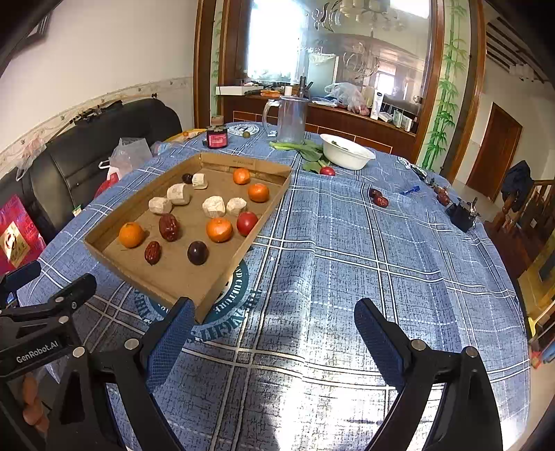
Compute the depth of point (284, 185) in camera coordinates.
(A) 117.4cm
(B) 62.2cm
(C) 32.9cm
(C) 32.9cm

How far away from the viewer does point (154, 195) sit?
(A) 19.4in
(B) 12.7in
(B) 12.7in

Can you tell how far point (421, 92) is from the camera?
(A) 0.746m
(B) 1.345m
(A) 0.746m

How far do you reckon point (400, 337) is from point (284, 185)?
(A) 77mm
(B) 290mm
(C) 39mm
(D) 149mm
(B) 290mm

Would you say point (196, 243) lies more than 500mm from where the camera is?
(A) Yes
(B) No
(B) No

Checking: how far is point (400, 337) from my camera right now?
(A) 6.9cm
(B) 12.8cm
(A) 6.9cm

